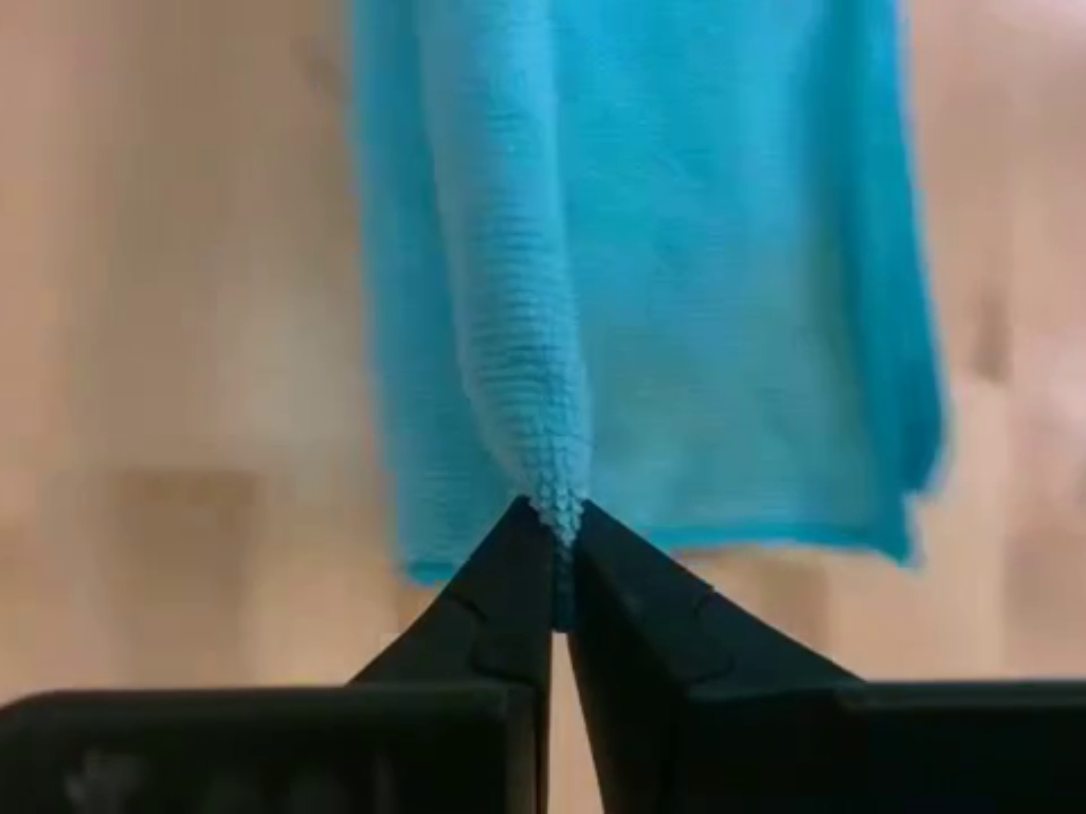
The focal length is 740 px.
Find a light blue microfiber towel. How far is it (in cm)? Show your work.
Position in the image: (645, 267)
Edge pixels: (369, 291), (921, 268)
Apparent span = √((921 - 369)² + (291 - 268)²) = 552 px
Physical span ≈ 12.9 cm
Depth = focal length · physical span / apparent span = 740 · 12.9 / 552 = 17.3 cm
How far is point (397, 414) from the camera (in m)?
0.160
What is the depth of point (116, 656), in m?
0.154
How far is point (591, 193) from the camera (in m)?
0.163
